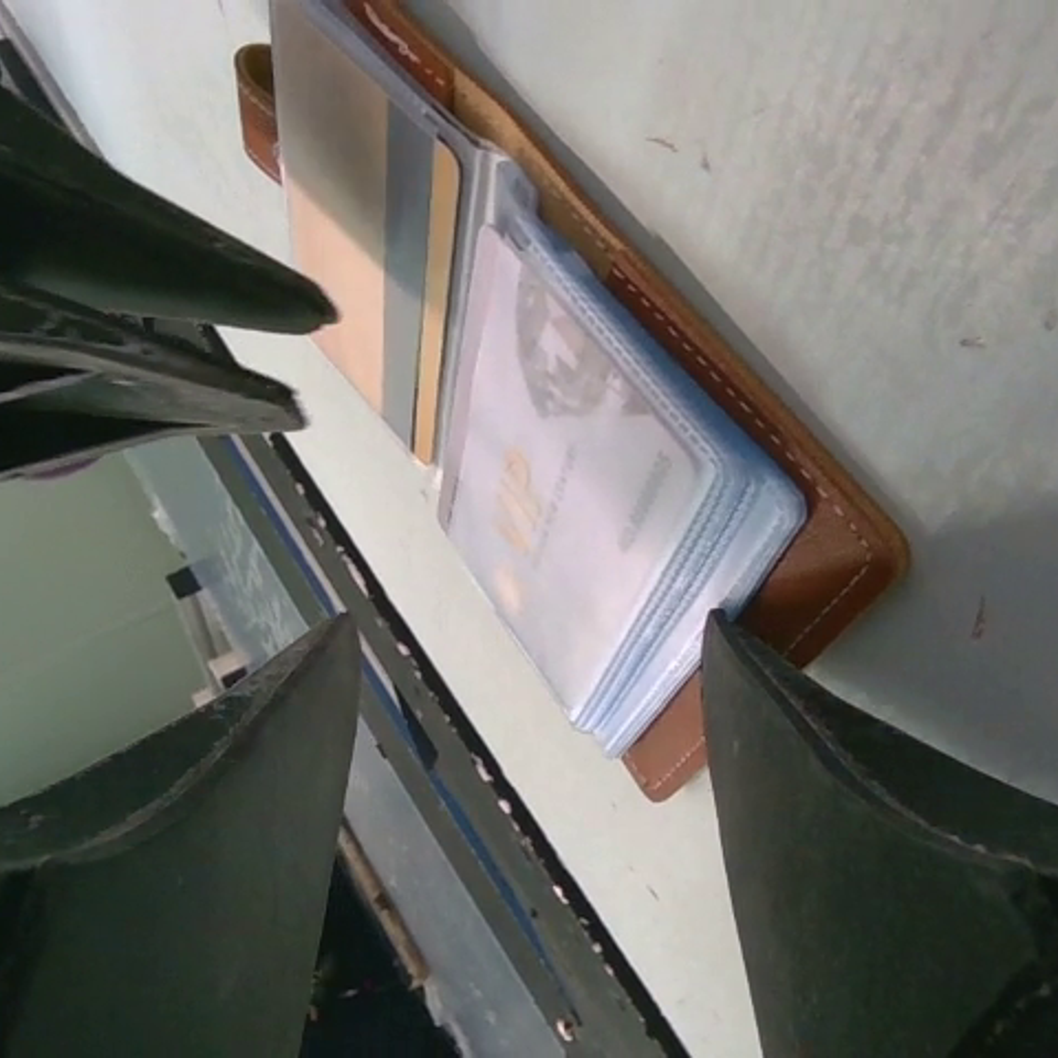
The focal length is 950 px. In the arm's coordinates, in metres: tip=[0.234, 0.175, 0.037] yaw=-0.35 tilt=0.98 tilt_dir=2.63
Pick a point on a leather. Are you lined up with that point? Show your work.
Leather: pixel (838, 567)
Going straight down, the gripper lands at: (620, 589)
Gap right in the picture ~ 0.033 m
Gap up in the picture ~ 0.029 m
Picture right, in the arm's axes = (cos(yaw), sin(yaw)) = (cos(-0.35), sin(-0.35)) = (0.939, -0.343)
Picture up, in the arm's axes = (-sin(yaw), cos(yaw)) = (0.343, 0.939)
Move = gap right * picture right + gap up * picture up = 0.033 * (0.939, -0.343) + 0.029 * (0.343, 0.939) = (0.041, 0.016) m
Goal = tip + move = (0.234, 0.175) + (0.041, 0.016) = (0.275, 0.191) m
Distance to move = sqrt(0.041**2 + 0.016**2) = 0.044 m
Lined up (within 0.02 m)? 0.044 >= 0.02, so no
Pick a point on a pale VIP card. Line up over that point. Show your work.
Pale VIP card: pixel (580, 483)
Going straight down, the gripper lands at: (620, 589)
Gap right in the picture ~ -0.012 m
Gap up in the picture ~ 0.015 m
Picture right, in the arm's axes = (cos(yaw), sin(yaw)) = (cos(-0.35), sin(-0.35)) = (0.939, -0.343)
Picture up, in the arm's axes = (-sin(yaw), cos(yaw)) = (0.343, 0.939)
Move = gap right * picture right + gap up * picture up = -0.012 * (0.939, -0.343) + 0.015 * (0.343, 0.939) = (-0.006, 0.018) m
Goal = tip + move = (0.234, 0.175) + (-0.006, 0.018) = (0.228, 0.193) m
Distance to move = sqrt((-0.006)**2 + 0.018**2) = 0.019 m
Lined up before the move (within 0.02 m)? 0.019 < 0.02, so yes
